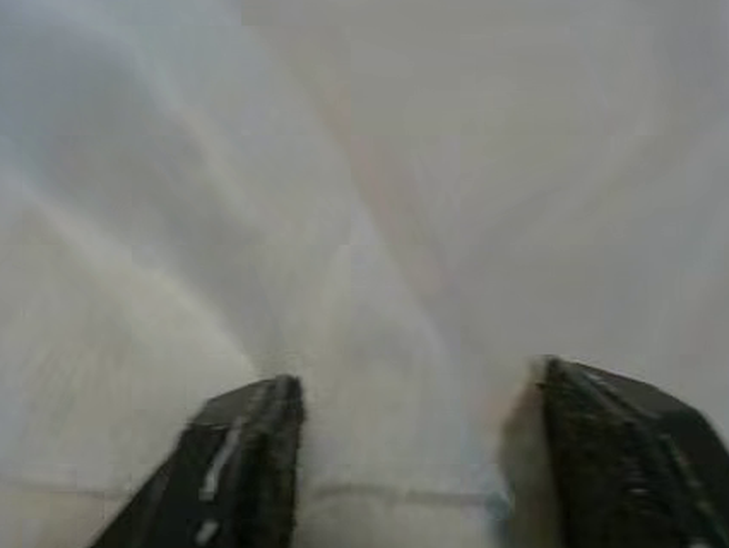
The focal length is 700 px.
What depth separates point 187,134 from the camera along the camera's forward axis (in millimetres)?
111

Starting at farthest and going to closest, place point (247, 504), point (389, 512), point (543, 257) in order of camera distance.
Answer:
point (543, 257)
point (389, 512)
point (247, 504)

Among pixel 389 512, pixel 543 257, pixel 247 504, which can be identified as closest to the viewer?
pixel 247 504

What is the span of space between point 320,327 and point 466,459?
0.028 meters

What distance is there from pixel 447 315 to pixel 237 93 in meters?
0.051

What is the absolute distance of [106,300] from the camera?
4.04 inches

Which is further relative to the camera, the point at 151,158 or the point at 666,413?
the point at 151,158

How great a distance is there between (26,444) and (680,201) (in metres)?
0.110

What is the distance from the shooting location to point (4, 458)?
0.088 m

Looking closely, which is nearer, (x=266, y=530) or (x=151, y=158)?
(x=266, y=530)

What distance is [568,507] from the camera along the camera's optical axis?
93mm

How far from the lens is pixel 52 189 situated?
0.109 m

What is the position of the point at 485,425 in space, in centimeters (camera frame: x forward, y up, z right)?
(10.1, -2.2, 1.8)

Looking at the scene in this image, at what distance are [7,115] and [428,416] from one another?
81 millimetres

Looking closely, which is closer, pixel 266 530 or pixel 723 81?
pixel 266 530

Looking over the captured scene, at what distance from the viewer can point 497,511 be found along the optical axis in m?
0.095

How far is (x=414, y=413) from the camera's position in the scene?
0.325ft

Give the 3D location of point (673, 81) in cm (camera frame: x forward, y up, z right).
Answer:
(13.2, 3.5, 5.7)

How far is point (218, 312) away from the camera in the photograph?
0.105m

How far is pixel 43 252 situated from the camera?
0.345ft

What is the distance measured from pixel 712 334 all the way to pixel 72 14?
0.383 feet

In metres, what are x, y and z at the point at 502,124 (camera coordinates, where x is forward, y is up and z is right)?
(0.125, 0.026, 0.024)

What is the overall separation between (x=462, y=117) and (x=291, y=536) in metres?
0.076
